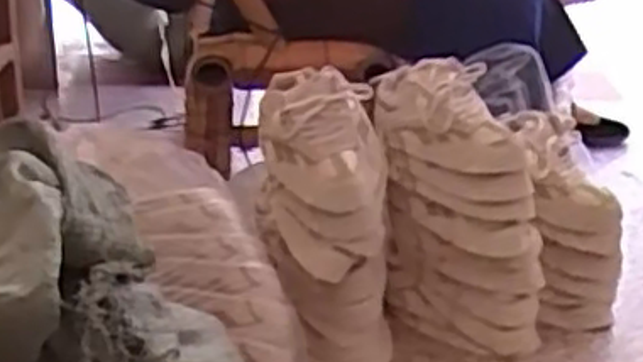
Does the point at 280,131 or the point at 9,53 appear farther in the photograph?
the point at 9,53

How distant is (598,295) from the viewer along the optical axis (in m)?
1.53

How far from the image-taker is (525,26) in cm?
162.9

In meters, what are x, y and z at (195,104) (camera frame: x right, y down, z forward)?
(-0.190, -0.116, 1.558)

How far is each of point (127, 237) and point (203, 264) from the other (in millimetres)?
316

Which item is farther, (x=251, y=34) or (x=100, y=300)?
(x=251, y=34)

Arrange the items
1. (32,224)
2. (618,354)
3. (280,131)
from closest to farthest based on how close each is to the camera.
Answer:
(32,224), (280,131), (618,354)

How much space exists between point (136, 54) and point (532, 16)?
0.77 m

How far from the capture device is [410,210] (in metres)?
1.43

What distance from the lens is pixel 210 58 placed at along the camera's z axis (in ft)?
4.90

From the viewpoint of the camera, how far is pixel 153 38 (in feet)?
5.99

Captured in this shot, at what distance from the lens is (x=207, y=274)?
120.2 centimetres

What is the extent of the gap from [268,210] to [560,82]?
701 millimetres

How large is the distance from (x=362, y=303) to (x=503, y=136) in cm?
29.0

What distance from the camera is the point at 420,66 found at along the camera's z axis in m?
1.42

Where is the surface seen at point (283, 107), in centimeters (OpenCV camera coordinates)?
(-4.7, -9.1, 128.4)

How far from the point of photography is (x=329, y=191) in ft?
4.22

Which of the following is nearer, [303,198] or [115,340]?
[115,340]

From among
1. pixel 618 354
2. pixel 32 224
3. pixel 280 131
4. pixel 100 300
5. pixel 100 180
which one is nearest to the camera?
pixel 32 224

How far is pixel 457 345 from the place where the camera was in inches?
58.10

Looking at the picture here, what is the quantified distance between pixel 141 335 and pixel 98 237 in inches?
3.48

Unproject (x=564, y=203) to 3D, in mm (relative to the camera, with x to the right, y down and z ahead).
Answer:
(344, 32, 1497)

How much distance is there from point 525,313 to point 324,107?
1.339 ft
